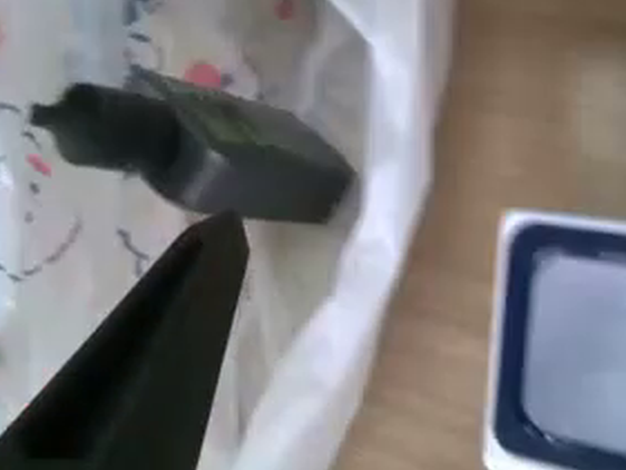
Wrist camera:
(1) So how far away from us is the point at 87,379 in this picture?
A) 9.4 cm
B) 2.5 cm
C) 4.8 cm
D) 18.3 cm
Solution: A) 9.4 cm
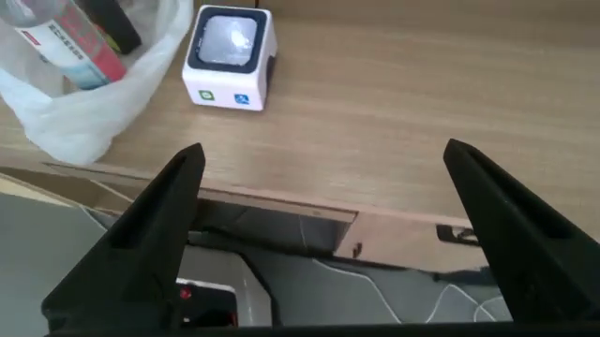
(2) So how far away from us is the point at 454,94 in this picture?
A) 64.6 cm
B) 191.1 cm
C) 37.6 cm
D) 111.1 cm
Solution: C) 37.6 cm
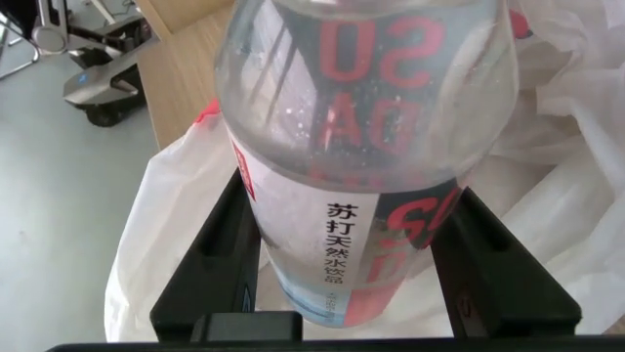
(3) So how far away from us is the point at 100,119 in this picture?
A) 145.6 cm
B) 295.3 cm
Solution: A) 145.6 cm
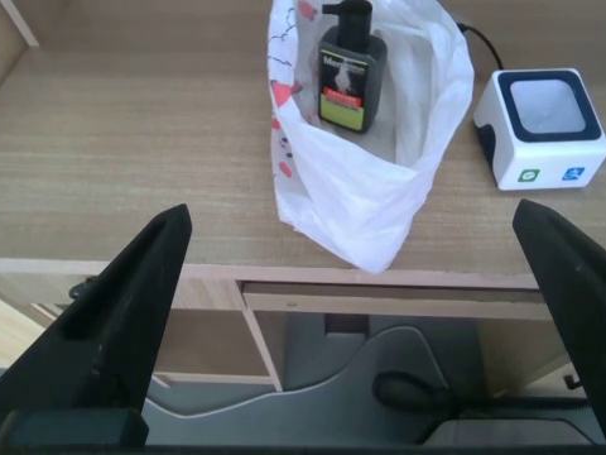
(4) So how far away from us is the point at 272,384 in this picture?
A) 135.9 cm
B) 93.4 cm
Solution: B) 93.4 cm
